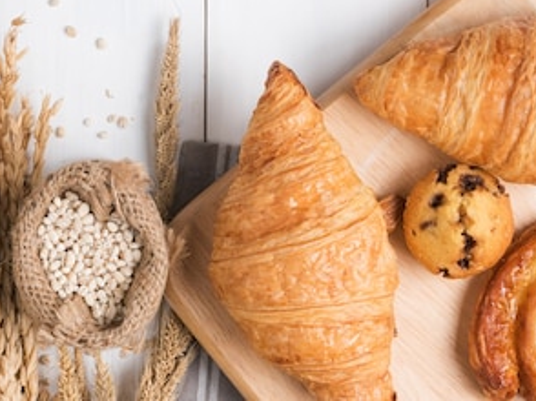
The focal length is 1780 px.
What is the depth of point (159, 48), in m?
0.833
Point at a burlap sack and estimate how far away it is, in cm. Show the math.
Pixel: (103, 203)
Endpoints: (82, 347), (104, 161)
Size in the image = sqrt((104 - 82)**2 + (347 - 161)**2) = 187 px
Real size ~ 8.0 cm
Depth = focal length * real size / size in the image = 1780 * 8.0 / 187 = 76.1 cm
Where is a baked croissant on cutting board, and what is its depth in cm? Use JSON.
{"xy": [533, 99], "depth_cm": 76.2}
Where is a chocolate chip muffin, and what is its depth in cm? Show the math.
Pixel: (458, 221)
Endpoints: (443, 274), (473, 166)
Size in the image = sqrt((473 - 443)**2 + (274 - 166)**2) = 112 px
Real size ~ 4.8 cm
Depth = focal length * real size / size in the image = 1780 * 4.8 / 112 = 76.3 cm
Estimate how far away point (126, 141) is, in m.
0.831
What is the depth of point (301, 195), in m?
0.755
